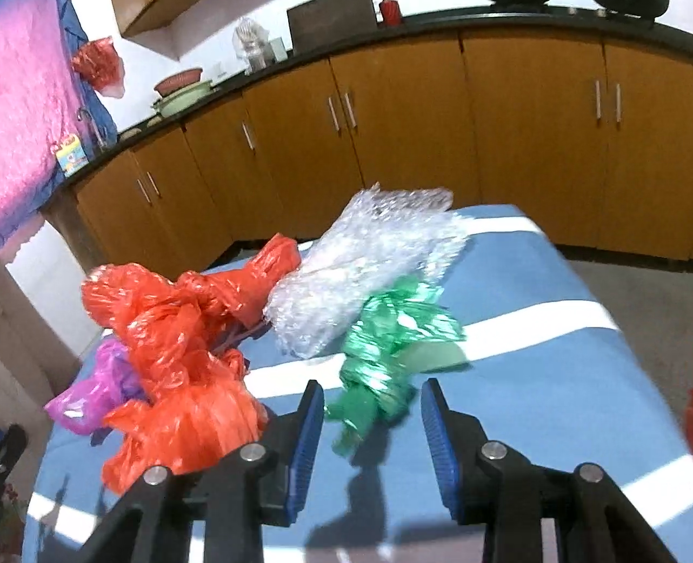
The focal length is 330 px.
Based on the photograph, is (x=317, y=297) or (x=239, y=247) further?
(x=239, y=247)

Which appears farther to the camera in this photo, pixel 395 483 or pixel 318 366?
pixel 318 366

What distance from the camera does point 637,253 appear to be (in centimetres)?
75.8

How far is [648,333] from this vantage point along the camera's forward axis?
2.017 ft

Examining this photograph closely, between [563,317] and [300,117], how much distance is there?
40.92 inches

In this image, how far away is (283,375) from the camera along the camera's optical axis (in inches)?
8.95

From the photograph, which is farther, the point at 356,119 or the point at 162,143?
the point at 162,143

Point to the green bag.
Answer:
(386, 355)

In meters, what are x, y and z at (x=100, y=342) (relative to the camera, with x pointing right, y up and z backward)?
(-0.342, -0.075, -0.360)

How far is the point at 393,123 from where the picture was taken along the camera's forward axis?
2.932 feet

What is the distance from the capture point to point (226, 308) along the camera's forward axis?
24.6cm

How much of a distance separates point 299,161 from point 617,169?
1025 millimetres

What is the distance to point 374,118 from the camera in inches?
35.67

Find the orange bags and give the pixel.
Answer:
[169, 334]

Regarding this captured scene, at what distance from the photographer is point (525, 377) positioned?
0.167 m

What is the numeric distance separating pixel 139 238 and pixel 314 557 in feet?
4.374

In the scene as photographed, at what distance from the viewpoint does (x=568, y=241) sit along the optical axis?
2.880 ft

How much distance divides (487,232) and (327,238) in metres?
0.147

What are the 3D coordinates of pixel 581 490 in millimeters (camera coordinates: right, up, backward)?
(55, -49, -52)
